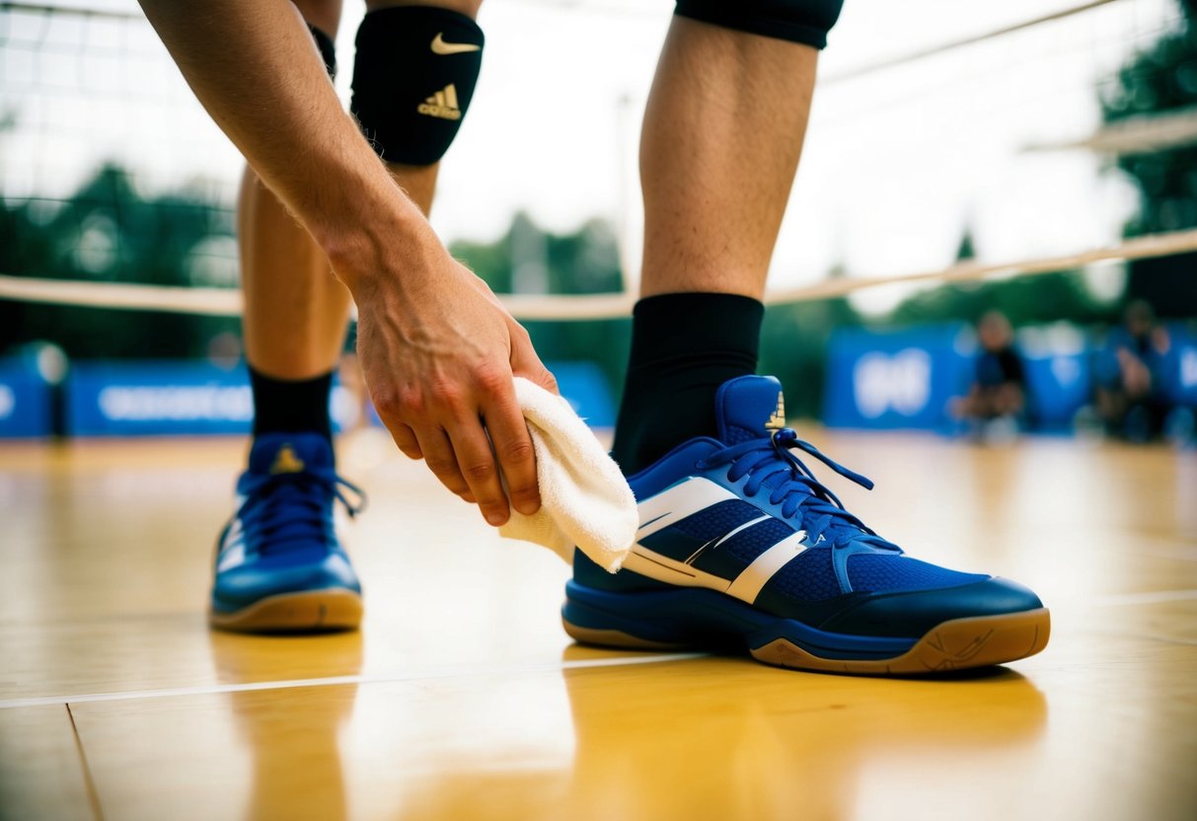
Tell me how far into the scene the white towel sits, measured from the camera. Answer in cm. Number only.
90.7
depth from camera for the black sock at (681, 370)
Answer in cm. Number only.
109.1
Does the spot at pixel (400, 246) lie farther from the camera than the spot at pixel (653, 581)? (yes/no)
no
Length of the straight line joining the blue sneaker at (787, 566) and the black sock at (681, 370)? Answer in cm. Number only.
15.2
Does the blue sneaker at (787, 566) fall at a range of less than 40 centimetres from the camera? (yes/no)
no
